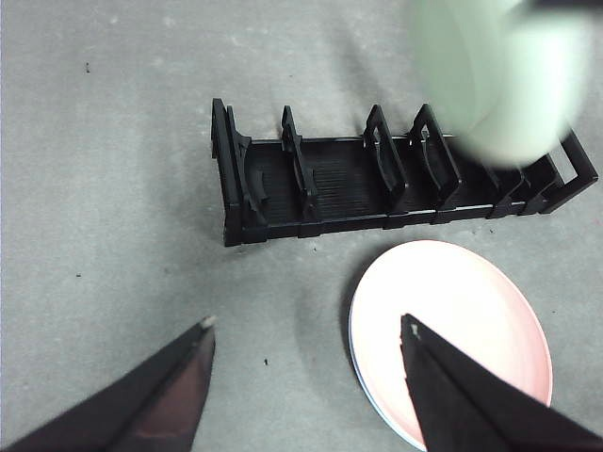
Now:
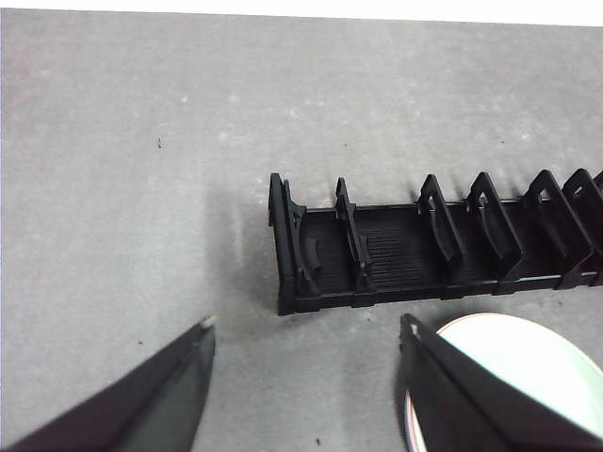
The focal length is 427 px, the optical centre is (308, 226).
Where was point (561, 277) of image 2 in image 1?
[492, 206]
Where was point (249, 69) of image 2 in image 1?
out of view
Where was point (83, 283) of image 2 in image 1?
[10, 216]
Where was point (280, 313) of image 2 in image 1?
[226, 244]
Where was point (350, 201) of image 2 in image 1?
[297, 132]
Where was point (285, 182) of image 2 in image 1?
[229, 109]
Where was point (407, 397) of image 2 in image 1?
[351, 319]
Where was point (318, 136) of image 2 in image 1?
[263, 65]
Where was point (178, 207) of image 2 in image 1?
[112, 137]
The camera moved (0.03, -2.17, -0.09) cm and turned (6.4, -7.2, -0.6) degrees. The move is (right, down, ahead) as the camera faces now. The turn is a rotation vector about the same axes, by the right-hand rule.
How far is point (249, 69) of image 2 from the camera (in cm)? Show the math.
Same point in image 1: out of view, so can't triangulate
Depth by eye ~ 62.5 cm
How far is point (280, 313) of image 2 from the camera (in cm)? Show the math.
Same point in image 1: (226, 244)
Lens distortion: small
With the camera's turn undone = (226, 244) rotated by (-6.4, 7.2, 0.6) degrees = (280, 291)
Parallax in y = 291 - 313 = -22 px
Pixels from centre = 291 - 226 = 65 px
Depth = (focal length * move down - pixels from centre * move ahead) / parallax = (427 * (-2.17) - 65 * (-0.09)) / (-22) = (-926.59 - (-5.85)) / (-22) = -920.74 / (-22) = 41.9 cm
